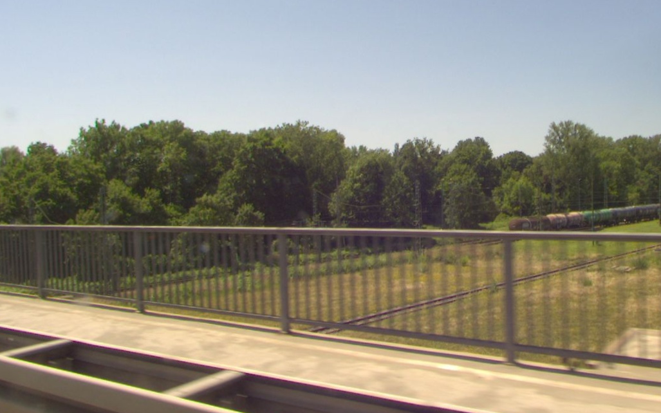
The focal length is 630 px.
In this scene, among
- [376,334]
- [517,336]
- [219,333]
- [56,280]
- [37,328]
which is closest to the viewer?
[37,328]

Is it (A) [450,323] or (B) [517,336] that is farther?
(A) [450,323]

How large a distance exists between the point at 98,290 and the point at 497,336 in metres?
36.8

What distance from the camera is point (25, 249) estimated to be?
375 inches

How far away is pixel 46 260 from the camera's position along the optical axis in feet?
30.0

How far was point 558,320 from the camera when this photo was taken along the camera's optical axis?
4544cm

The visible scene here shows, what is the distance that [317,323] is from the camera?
1941 inches

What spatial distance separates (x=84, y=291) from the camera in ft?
28.0

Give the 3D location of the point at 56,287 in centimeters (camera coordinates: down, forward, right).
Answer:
(106, 901, -367)

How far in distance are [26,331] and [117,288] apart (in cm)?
113

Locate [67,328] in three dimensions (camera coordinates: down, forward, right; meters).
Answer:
(1.25, 7.13, -2.78)

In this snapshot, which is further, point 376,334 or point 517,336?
point 376,334

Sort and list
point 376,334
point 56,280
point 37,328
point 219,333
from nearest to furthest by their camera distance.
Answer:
1. point 37,328
2. point 56,280
3. point 376,334
4. point 219,333

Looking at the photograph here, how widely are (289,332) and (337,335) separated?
4372 mm

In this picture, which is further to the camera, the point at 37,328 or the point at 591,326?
the point at 591,326

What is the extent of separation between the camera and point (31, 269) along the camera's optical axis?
950 centimetres

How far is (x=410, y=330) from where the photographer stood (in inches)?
1716

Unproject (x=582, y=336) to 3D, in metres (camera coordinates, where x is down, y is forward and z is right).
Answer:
(8.24, 40.19, 16.70)

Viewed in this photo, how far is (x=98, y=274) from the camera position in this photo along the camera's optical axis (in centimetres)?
819

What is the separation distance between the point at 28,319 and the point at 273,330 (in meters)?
40.4

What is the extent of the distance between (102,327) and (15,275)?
3517mm

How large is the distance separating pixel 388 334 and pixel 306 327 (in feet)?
25.7

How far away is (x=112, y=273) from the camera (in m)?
8.09
